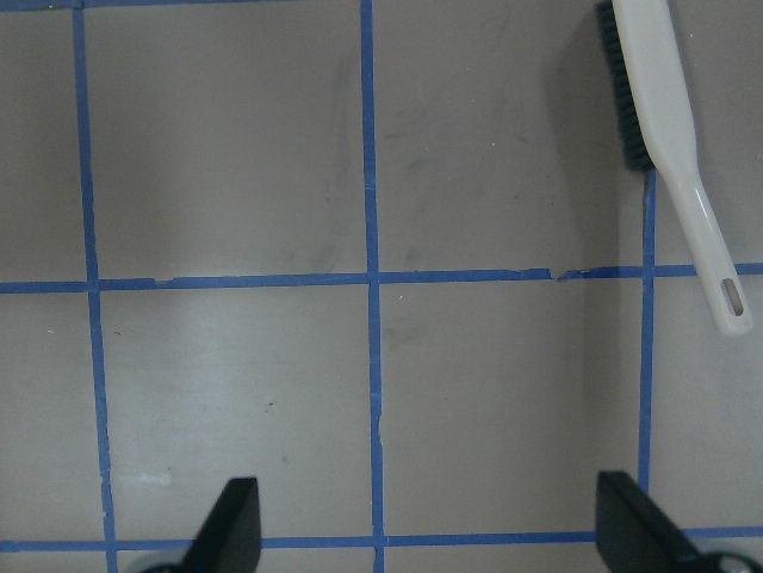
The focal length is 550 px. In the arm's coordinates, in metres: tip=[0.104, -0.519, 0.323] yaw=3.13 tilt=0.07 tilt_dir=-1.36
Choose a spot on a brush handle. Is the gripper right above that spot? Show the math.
Brush handle: pixel (713, 265)
Where the gripper would land: (405, 342)
Gap right in the image ≈ 0.222 m
Gap up in the image ≈ 0.064 m
Image right, in the arm's axes = (cos(yaw), sin(yaw)) = (cos(3.13), sin(3.13)) = (-1.000, 0.012)
Image up, in the arm's axes = (-sin(yaw), cos(yaw)) = (-0.012, -1.000)
Move = gap right · image right + gap up · image up = 0.222 · (-1.000, 0.012) + 0.064 · (-0.012, -1.000) = (-0.223, -0.061) m
Goal = tip + move = (0.104, -0.519) + (-0.223, -0.061) = (-0.119, -0.580) m
Distance to move = √((-0.223)² + (-0.061)²) = 0.231 m
Lined up (within 0.02 m)? 0.231 ≥ 0.02, so no
